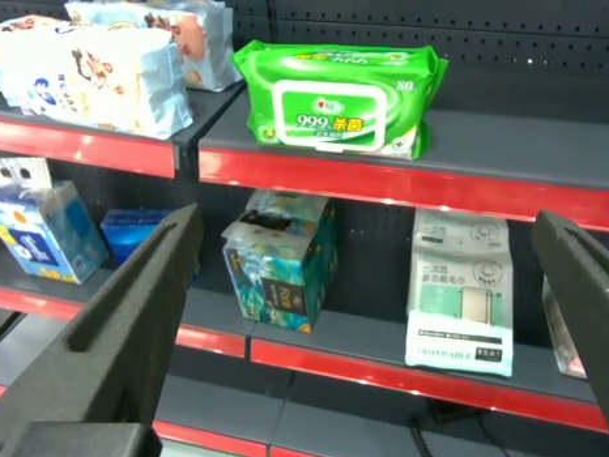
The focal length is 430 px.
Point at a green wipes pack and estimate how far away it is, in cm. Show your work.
Position in the image: (339, 97)
Edges: (249, 98), (430, 102)
Size in pixels = √((430 - 249)² + (102 - 98)²) = 181 px
True size ≈ 18.1 cm
Depth = focal length · true size / size in pixels = 430 · 18.1 / 181 = 43.0 cm
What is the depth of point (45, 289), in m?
0.789
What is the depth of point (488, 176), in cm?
44.0
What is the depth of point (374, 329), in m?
0.748
